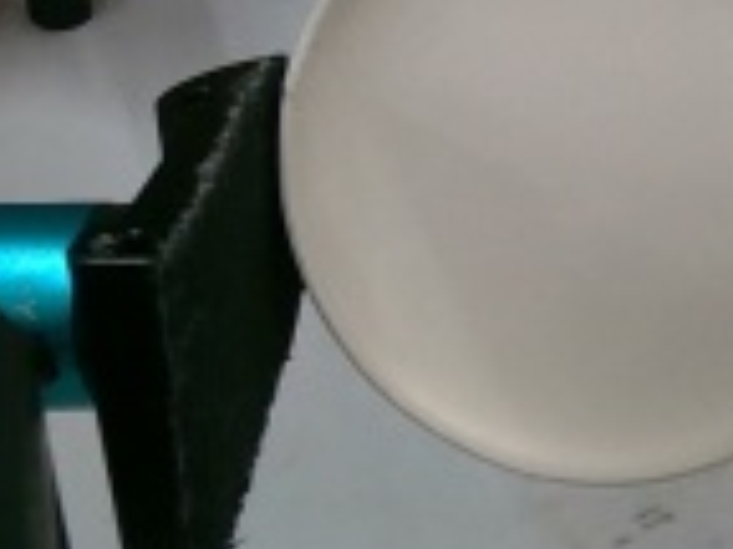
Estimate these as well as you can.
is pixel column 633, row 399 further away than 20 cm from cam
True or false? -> false
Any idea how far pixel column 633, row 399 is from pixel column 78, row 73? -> The segment joining pixel column 633, row 399 and pixel column 78, row 73 has a length of 35.5 cm.
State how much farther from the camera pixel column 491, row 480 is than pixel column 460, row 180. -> Depth-wise, pixel column 491, row 480 exceeds pixel column 460, row 180 by 17.5 cm.
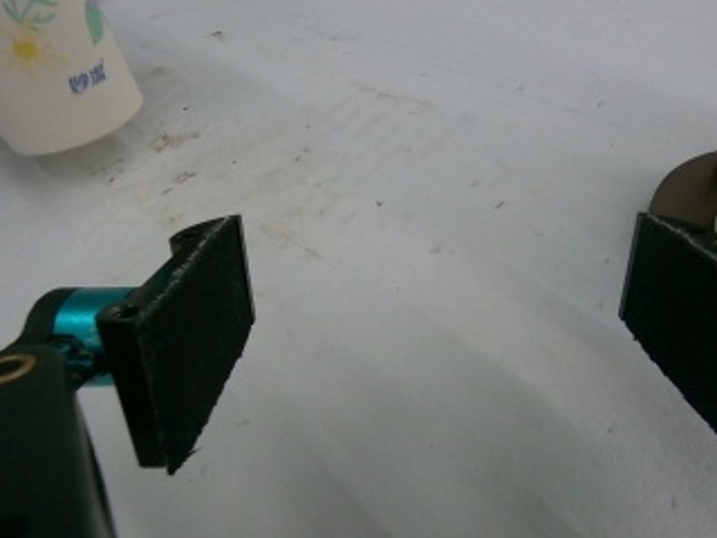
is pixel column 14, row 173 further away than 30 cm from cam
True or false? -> false
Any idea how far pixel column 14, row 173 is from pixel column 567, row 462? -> The segment joining pixel column 14, row 173 and pixel column 567, row 462 has a length of 24.0 cm.
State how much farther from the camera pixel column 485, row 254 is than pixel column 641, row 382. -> Depth-wise, pixel column 485, row 254 exceeds pixel column 641, row 382 by 3.7 cm.
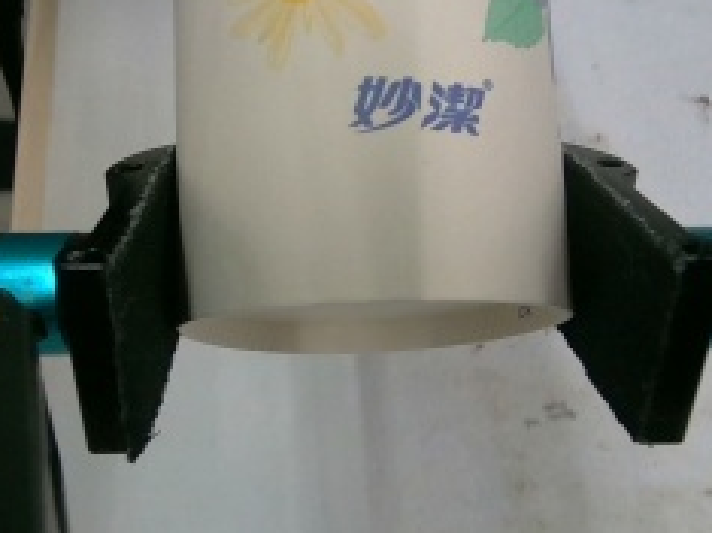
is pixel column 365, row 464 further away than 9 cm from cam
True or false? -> true
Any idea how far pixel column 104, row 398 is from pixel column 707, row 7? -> The segment joining pixel column 104, row 398 and pixel column 707, row 7 has a length of 31.2 cm.
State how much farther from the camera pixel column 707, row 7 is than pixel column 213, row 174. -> Depth-wise, pixel column 707, row 7 exceeds pixel column 213, row 174 by 21.6 cm.
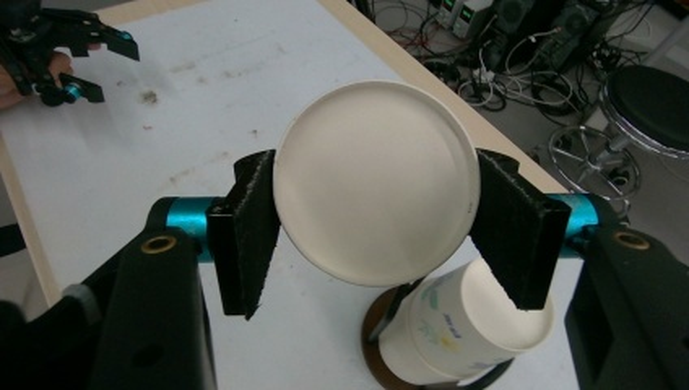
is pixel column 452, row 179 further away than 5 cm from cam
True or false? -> true
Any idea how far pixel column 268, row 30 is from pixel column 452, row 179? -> The segment joining pixel column 268, row 30 and pixel column 452, row 179 has a length of 57.5 cm.
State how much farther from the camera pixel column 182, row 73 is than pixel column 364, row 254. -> Depth-wise, pixel column 182, row 73 exceeds pixel column 364, row 254 by 40.9 cm.
